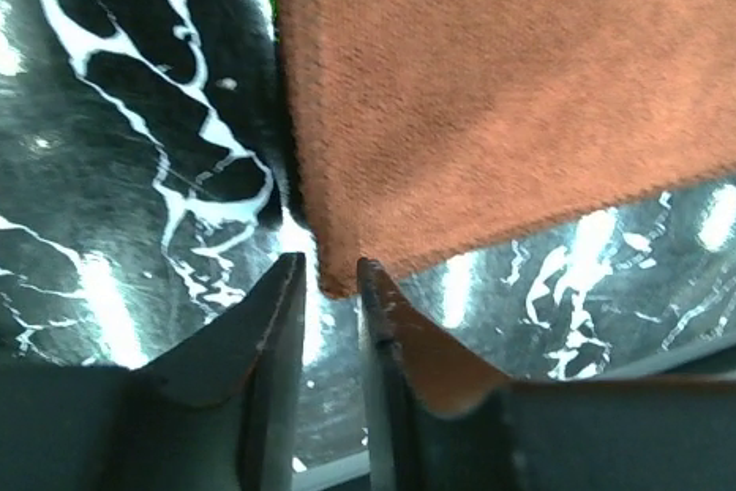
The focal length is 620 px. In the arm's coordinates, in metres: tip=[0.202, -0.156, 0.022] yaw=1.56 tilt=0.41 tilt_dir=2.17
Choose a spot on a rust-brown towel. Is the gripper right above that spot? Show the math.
Rust-brown towel: at (559, 11)
Where the gripper would land: (316, 241)
Offset right in the picture ≈ 0.057 m
Offset up in the picture ≈ 0.055 m
Picture right, in the arm's axes = (cos(yaw), sin(yaw)) = (cos(1.56), sin(1.56)) = (0.011, 1.000)
Picture up, in the arm's axes = (-sin(yaw), cos(yaw)) = (-1.000, 0.011)
Move = offset right * picture right + offset up * picture up = 0.057 * (0.011, 1.000) + 0.055 * (-1.000, 0.011) = (-0.054, 0.058) m
Goal = tip + move = (0.202, -0.156) + (-0.054, 0.058) = (0.148, -0.098) m
Distance to move = sqrt((-0.054)^2 + 0.058^2) = 0.079 m
Lined up (within 0.02 m)? 0.079 >= 0.02, so no
